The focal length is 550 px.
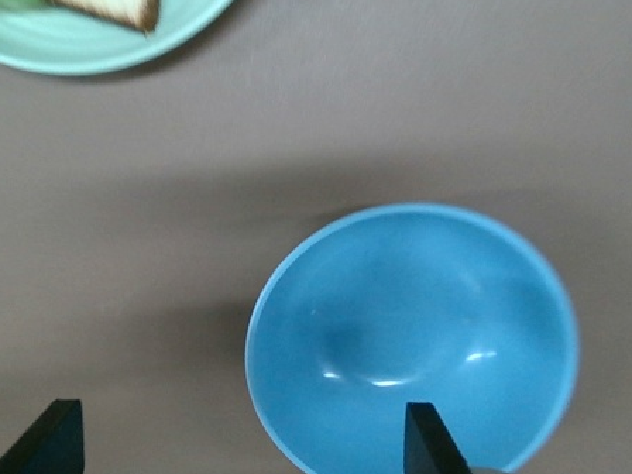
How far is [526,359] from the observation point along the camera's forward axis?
0.821 feet

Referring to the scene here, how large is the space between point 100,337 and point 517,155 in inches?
8.99

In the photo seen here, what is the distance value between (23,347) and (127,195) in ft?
0.340

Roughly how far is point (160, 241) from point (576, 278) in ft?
0.679

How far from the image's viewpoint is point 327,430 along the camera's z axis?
25.7cm

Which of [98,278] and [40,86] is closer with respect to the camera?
[40,86]

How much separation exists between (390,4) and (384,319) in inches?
5.79

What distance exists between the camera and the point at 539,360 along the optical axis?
245 mm

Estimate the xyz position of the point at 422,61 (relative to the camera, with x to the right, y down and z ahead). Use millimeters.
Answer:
(49, -81, 251)

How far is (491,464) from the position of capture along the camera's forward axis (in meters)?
0.246

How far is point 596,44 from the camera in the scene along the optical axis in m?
0.250

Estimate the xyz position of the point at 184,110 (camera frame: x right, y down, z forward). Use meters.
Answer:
(-0.063, -0.060, 0.255)

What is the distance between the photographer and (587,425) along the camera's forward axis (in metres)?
0.298

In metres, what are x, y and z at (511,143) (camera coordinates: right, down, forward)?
(0.092, -0.044, 0.261)

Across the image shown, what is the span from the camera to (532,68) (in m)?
0.252

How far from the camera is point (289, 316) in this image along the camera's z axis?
0.249 m

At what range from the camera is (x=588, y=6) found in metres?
0.246

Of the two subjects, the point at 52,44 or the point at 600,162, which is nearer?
the point at 52,44

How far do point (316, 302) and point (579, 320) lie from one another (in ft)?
0.441

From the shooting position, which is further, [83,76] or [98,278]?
[98,278]

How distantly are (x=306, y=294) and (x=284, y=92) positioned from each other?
0.309ft
